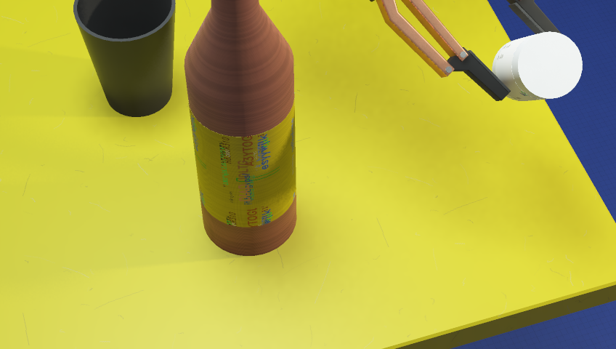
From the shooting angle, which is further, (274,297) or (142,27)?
(142,27)

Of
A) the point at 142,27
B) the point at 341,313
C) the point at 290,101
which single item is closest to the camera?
the point at 290,101

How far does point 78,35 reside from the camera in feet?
3.732

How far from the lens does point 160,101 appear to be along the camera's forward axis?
107.4 cm

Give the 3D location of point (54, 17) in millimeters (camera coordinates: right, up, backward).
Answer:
(-234, 145, -1152)

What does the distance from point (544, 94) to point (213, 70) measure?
228 millimetres

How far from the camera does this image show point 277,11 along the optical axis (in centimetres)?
115.6

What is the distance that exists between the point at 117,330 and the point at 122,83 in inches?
8.34

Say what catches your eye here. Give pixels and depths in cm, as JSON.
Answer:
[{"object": "bottle", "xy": [538, 66], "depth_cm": 86.3}]

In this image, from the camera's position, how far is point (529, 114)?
1.080 metres

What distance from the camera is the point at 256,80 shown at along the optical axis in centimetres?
83.9

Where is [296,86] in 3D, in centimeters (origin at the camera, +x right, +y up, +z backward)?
(-1.1, 7.7, -110.0)

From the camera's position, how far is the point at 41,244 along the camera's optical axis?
999mm

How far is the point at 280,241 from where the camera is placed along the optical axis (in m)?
0.994

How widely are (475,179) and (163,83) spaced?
10.78 inches

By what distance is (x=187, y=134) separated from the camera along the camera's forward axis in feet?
3.501

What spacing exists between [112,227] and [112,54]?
0.139m

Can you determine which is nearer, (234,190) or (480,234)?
(234,190)
